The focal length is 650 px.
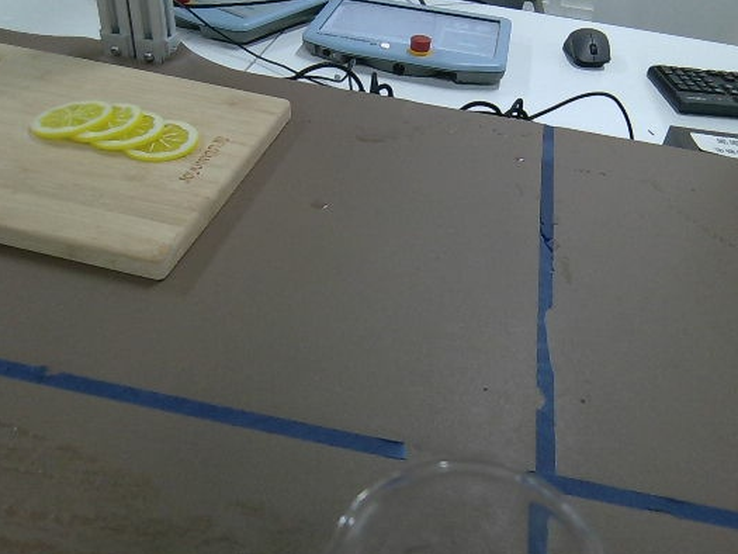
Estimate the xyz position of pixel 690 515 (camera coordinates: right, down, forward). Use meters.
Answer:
(0.157, 0.117, 0.310)

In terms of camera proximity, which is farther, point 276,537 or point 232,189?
point 232,189

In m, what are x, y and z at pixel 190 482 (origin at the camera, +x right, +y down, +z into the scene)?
(-0.083, 0.096, 0.306)

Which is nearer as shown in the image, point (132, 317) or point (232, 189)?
point (132, 317)

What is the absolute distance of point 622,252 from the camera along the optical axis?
0.472 meters

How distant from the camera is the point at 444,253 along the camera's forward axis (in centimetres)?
45.4

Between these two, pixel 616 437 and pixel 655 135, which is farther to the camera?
pixel 655 135

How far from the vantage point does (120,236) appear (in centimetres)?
41.3

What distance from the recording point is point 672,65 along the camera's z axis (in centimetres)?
105.6

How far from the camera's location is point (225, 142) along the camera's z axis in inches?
20.07

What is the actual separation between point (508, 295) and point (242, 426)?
0.192 meters

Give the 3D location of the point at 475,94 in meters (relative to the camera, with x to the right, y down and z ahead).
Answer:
(0.148, -0.252, 0.895)

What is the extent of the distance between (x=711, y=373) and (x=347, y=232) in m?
0.253

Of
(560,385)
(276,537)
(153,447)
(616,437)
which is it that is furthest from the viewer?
(560,385)

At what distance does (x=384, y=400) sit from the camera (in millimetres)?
351

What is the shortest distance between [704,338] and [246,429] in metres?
0.290

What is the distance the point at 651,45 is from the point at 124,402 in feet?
3.617

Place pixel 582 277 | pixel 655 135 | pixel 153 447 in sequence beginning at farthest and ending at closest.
pixel 655 135 > pixel 582 277 > pixel 153 447

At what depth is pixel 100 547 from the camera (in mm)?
280

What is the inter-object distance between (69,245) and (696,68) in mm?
977

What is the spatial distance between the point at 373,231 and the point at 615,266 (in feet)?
0.574

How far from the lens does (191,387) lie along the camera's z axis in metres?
0.348

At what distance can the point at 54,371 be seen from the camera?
0.350m
